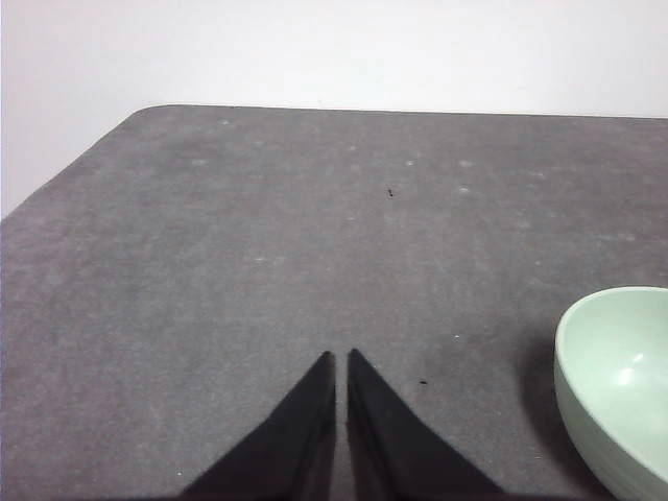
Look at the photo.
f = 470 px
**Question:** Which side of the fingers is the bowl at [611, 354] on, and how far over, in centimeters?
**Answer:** right by 14.6 centimeters

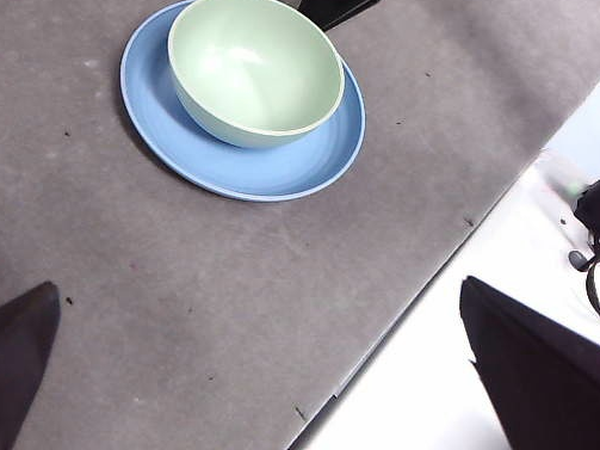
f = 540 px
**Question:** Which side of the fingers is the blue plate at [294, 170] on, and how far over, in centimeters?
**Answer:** right by 2.4 centimeters

